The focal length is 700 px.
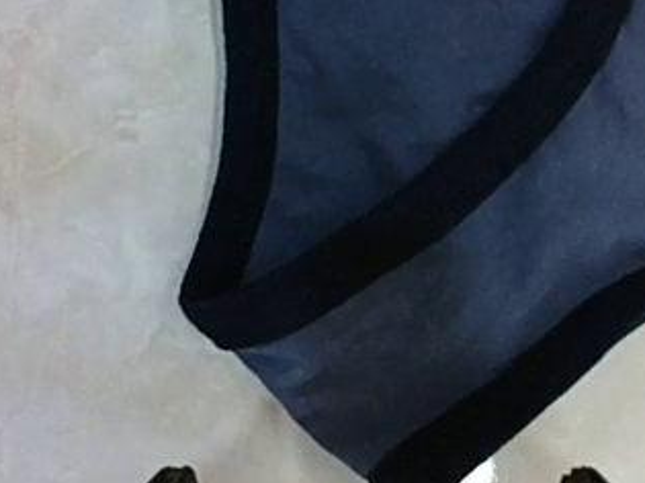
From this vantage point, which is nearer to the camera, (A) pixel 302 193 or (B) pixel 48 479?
(A) pixel 302 193

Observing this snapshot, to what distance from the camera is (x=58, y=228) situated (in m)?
0.194

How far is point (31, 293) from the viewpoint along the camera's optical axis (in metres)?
0.198

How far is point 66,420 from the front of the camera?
0.664 ft

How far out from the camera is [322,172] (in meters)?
0.181

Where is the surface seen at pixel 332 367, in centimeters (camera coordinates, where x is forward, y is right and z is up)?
(18.7, 0.3, -3.4)

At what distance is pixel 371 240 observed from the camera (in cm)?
18.1

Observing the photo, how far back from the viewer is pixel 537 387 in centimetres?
17.9

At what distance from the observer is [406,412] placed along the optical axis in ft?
0.614

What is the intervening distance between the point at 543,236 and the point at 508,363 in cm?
3.6

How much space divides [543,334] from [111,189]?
0.407 ft

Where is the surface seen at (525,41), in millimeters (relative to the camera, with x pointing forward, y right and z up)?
(169, 52, 51)

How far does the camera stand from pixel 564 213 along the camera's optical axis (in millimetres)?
171

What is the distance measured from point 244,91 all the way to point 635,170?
0.105 m

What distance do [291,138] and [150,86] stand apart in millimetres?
42

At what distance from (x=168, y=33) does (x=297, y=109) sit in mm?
42

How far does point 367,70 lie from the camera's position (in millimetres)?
175

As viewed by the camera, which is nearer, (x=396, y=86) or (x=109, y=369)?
(x=396, y=86)

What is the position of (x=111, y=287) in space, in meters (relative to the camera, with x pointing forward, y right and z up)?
(0.194, -0.060, -0.014)

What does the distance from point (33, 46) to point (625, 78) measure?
0.542ft
